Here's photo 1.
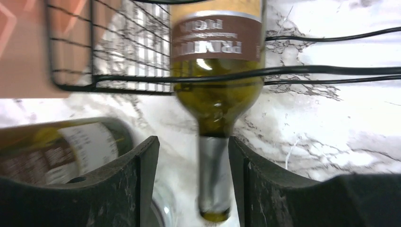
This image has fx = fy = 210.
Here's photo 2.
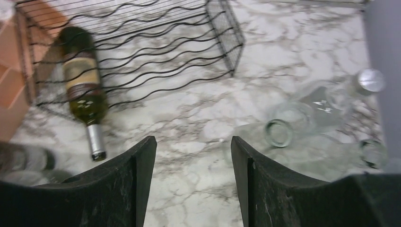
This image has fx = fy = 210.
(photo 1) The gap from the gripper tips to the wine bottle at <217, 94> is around 3.8 centimetres.
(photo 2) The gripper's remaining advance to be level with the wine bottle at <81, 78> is 23.1 centimetres.
